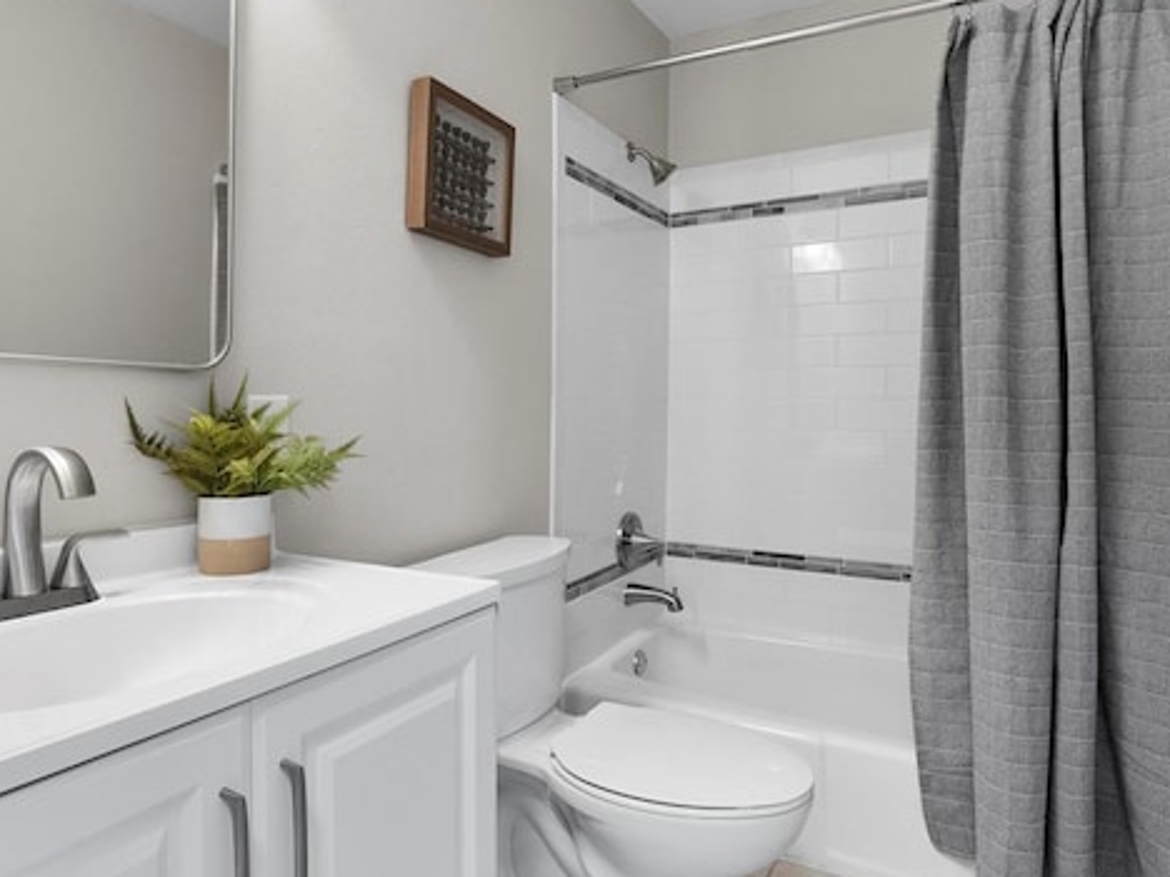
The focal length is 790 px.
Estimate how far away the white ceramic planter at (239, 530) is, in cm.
116.5
